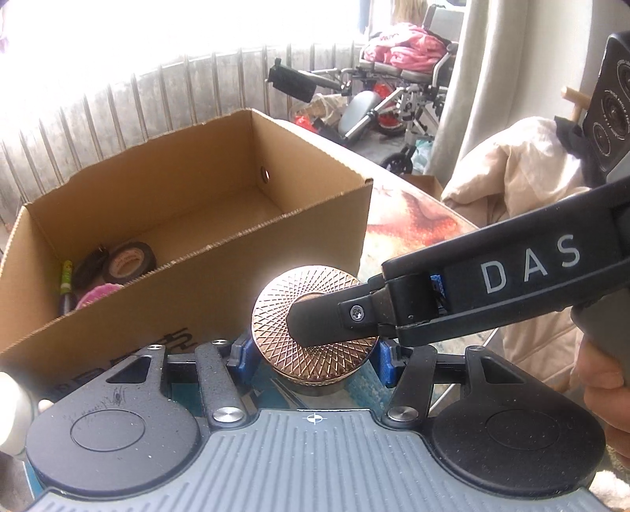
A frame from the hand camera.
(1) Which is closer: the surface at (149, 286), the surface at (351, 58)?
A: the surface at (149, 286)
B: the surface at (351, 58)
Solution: A: the surface at (149, 286)
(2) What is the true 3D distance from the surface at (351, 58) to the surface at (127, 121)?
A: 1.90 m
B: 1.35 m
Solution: B: 1.35 m
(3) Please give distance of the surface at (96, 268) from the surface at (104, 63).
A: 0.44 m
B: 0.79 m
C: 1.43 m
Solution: C: 1.43 m
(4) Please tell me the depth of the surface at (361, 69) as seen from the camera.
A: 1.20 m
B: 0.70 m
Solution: A: 1.20 m
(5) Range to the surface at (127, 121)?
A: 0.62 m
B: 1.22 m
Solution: B: 1.22 m
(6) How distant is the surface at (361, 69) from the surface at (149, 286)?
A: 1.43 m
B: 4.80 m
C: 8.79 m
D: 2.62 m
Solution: A: 1.43 m
